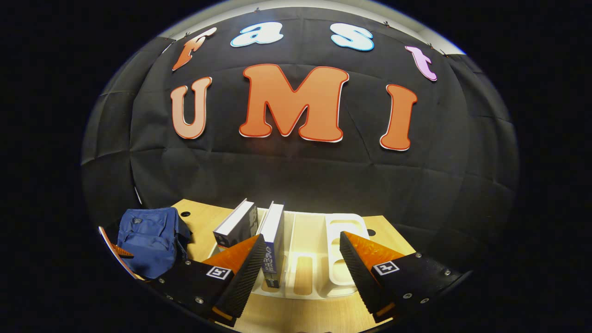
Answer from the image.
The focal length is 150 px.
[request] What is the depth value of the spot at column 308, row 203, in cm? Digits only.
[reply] 58.1
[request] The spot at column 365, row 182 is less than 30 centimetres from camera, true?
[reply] No.
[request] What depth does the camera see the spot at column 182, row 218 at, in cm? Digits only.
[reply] 49.5
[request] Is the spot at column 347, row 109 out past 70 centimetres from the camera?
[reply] No.
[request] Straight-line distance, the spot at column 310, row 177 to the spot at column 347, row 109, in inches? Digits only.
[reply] 11.7
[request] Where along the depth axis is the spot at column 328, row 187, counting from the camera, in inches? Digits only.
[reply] 21.3
